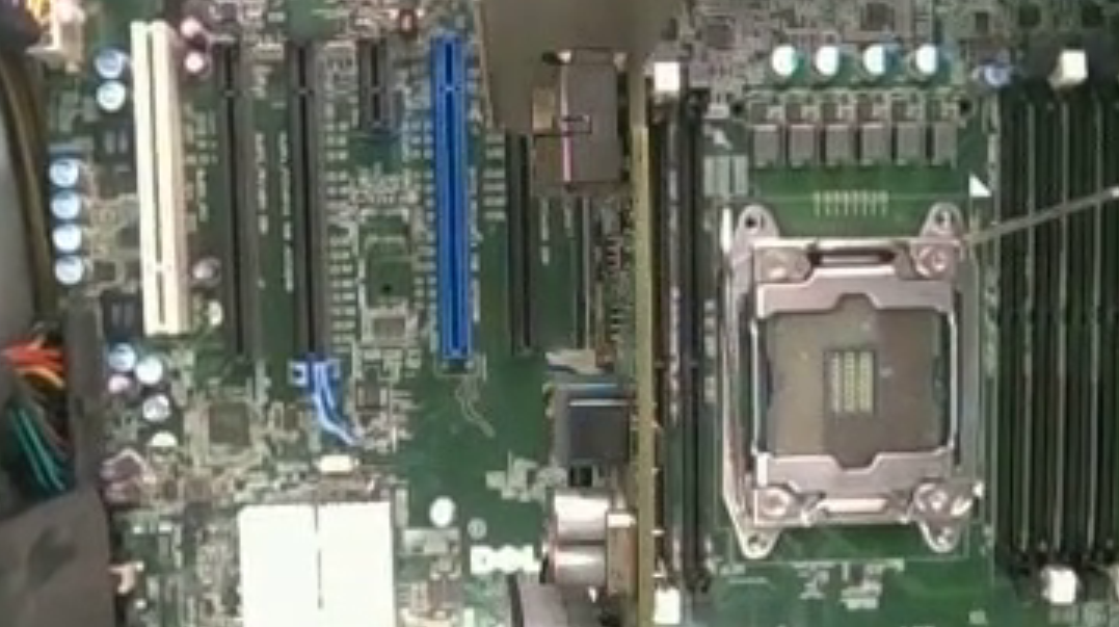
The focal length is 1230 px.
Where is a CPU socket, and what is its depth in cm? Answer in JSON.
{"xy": [846, 347], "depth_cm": 35.8}
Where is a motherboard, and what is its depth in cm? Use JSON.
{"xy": [363, 297], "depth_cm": 35.7}
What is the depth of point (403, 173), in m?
0.354
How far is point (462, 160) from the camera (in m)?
0.349
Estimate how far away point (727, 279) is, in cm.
35.5
